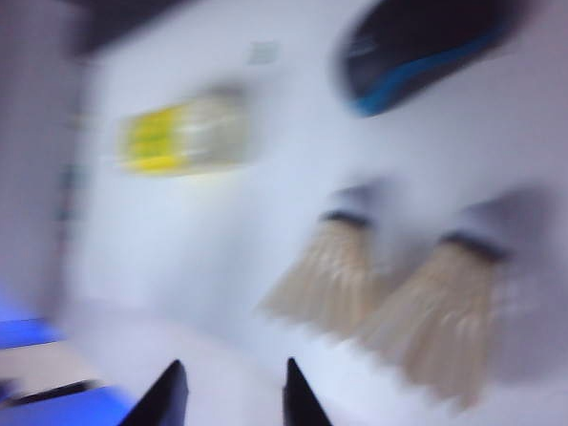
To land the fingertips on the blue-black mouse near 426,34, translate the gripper 7.8 cm right, 3.7 cm up and 16.5 cm forward.
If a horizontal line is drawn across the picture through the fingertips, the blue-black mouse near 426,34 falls above it.
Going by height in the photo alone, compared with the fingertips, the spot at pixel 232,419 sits lower.
